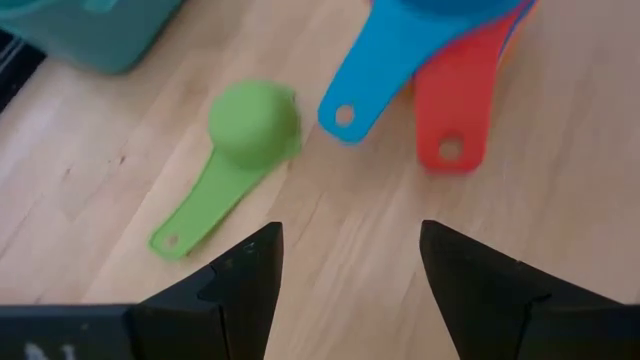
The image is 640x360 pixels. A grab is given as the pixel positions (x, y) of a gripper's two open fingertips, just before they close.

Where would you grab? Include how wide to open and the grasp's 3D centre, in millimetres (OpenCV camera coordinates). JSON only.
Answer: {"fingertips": [[203, 113], [301, 164]], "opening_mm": 90, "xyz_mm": [-50, -31, 219]}

